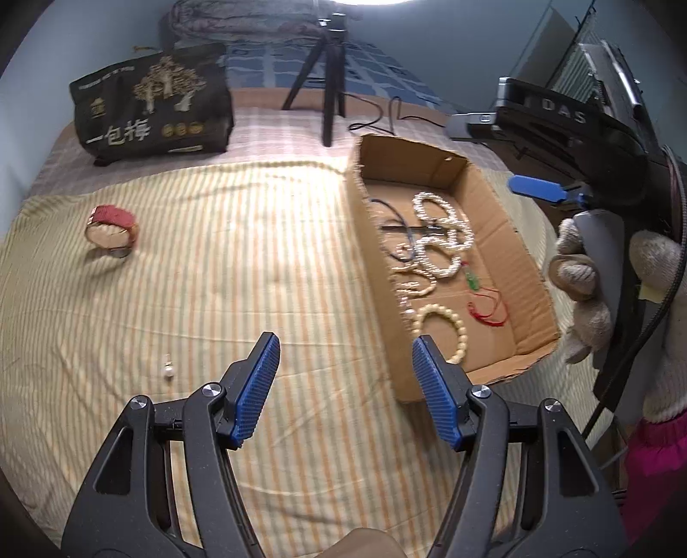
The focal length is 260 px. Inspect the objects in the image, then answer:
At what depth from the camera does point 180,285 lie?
0.196 m

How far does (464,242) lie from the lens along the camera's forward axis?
0.951ft

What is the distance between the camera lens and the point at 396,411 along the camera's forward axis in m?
0.187

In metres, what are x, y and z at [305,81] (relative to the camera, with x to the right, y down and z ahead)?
(-0.091, -0.455, 0.515)

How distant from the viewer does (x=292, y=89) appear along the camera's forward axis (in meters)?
0.351

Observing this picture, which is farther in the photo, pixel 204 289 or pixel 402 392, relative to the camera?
pixel 204 289

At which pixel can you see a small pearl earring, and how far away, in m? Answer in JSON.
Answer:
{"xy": [168, 368], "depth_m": 0.157}

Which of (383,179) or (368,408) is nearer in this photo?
(368,408)

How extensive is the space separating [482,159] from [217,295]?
535 mm

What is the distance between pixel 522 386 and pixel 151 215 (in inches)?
17.13

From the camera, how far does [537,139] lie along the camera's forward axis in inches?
3.64

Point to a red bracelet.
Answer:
(112, 225)

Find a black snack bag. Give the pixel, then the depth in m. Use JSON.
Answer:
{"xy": [153, 112], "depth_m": 0.214}

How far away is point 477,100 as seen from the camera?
159.0cm

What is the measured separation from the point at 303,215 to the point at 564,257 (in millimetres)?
234

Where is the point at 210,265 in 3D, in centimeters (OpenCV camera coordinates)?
(-11.8, -0.5, 21.4)

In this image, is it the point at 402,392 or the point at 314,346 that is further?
the point at 314,346

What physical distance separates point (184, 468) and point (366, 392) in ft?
0.516

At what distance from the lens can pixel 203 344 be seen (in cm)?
17.9

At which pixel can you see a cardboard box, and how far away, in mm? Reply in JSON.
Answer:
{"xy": [528, 266], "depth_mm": 234}

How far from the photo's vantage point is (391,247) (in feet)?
0.867
